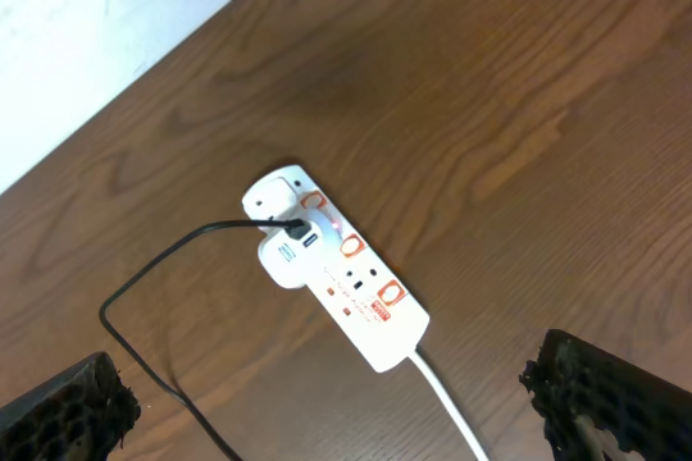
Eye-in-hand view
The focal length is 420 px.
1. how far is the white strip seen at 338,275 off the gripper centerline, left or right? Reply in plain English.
The left/right gap between the gripper fingers and the white strip seen at 338,275 measures 19 mm to the right.
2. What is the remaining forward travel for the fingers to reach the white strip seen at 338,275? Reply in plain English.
The approach-axis offset between the TCP and the white strip seen at 338,275 is 251 mm.
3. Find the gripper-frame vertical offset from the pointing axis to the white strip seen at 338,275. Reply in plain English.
The up/down offset of the white strip seen at 338,275 from the tool axis, in the gripper's own frame, is 123 mm down.
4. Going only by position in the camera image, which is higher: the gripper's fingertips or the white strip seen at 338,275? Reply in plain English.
The white strip seen at 338,275 is higher in the camera image.
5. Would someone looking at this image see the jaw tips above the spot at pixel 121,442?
Yes.
